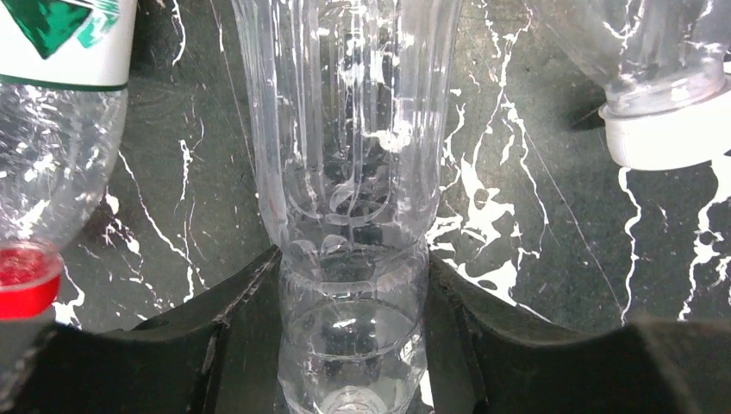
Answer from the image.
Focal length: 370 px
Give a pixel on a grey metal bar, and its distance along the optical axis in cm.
This photo doesn't show any grey metal bar.

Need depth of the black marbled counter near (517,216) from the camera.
about 16.2 centimeters

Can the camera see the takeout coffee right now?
no

